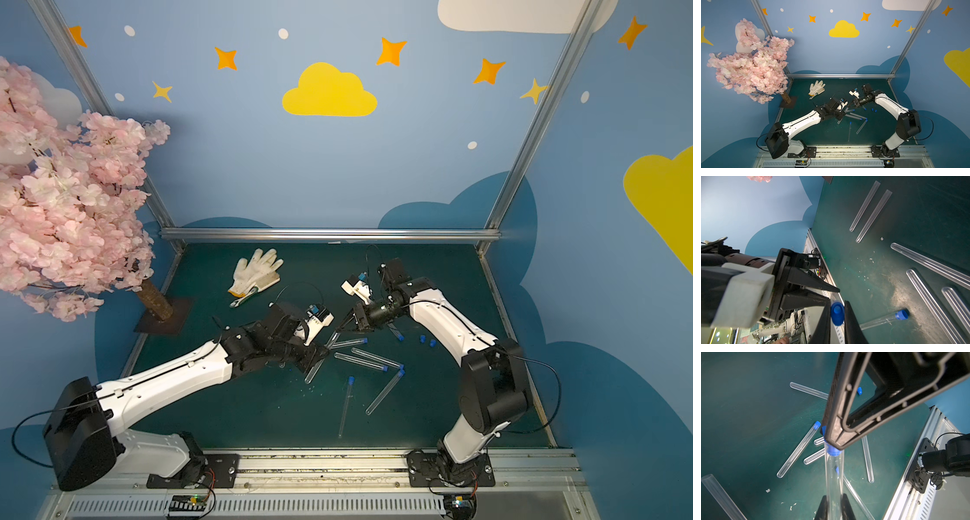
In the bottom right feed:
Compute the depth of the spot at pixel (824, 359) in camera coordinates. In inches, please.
12.7 in
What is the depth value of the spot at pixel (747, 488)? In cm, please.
18.8 cm
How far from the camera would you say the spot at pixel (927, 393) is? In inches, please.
1.8 in
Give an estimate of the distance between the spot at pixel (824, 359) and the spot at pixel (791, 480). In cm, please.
36.9 cm
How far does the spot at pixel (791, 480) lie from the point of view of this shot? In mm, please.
212 mm
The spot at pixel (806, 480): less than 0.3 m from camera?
yes
